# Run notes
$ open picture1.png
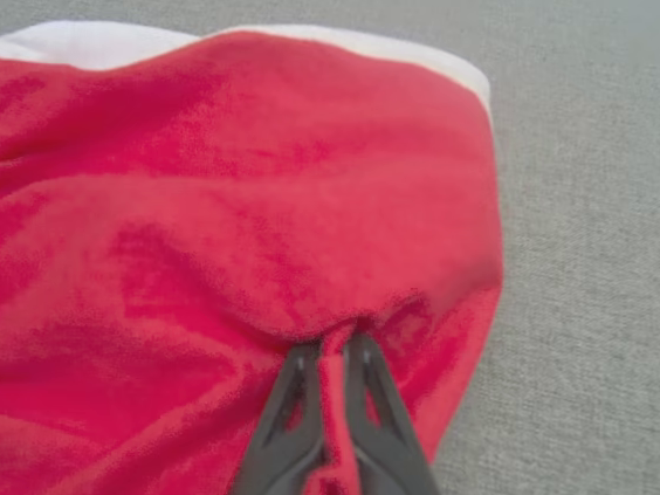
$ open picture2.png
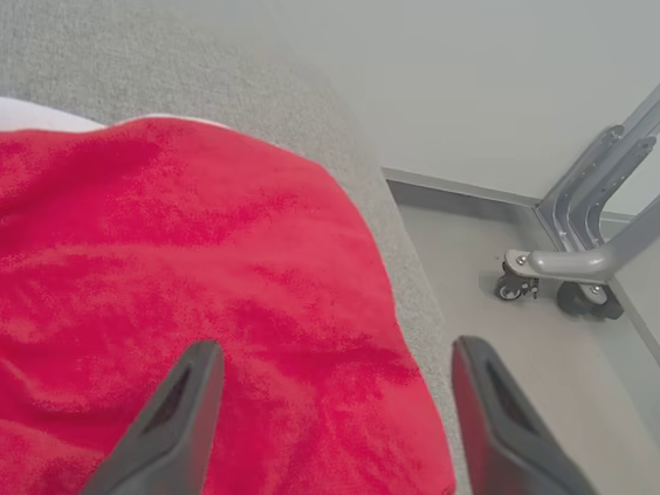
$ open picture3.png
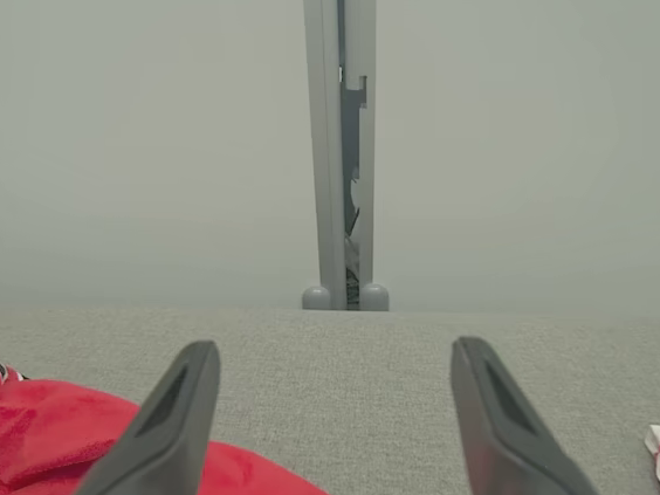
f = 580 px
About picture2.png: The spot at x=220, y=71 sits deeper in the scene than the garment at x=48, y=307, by 17.8 centimeters.
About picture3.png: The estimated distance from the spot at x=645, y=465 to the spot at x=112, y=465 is 30.4 centimeters.
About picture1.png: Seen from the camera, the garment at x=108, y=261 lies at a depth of 12.9 centimeters.
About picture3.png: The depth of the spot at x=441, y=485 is 27.7 centimeters.
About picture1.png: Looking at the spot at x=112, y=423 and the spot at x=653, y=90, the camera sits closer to the spot at x=112, y=423.
